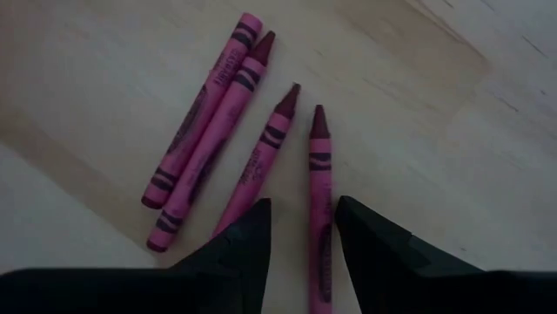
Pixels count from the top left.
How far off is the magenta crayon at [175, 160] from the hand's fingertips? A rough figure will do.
5 cm
